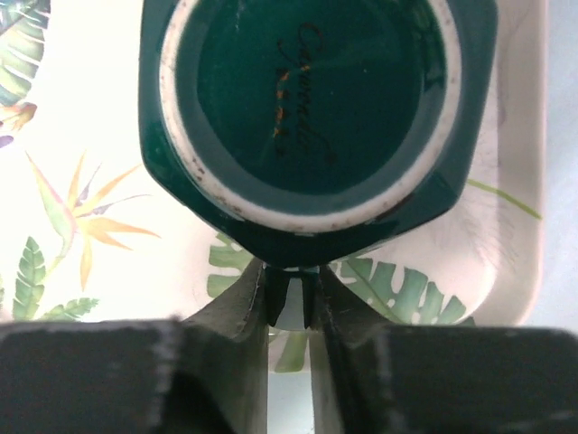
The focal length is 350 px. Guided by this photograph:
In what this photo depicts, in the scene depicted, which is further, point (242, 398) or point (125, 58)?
point (125, 58)

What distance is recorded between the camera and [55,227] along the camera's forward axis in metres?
0.19

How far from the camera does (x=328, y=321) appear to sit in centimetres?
7.8

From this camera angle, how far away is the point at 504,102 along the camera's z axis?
15.4 cm

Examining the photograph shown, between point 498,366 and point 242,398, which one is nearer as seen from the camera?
point 498,366

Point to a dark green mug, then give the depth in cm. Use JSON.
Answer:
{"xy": [307, 99], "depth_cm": 8.0}

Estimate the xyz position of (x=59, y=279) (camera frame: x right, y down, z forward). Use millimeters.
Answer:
(-130, 34, 195)

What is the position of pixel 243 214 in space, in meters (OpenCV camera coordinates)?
(-0.011, -0.001, 0.082)

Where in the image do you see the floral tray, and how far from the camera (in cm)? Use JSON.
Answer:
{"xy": [81, 108], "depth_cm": 17.5}

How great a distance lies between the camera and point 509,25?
0.15 meters

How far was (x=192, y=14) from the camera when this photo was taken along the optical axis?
7.3 centimetres

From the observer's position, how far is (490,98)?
0.16 m

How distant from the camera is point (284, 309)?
11.9 centimetres

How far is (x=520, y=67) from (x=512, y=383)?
0.525 feet

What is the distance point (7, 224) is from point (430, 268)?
0.741ft

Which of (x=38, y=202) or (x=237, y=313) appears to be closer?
(x=237, y=313)

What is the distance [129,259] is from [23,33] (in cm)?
12.2

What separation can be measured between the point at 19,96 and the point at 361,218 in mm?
192

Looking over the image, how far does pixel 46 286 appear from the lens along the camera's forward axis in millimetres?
196
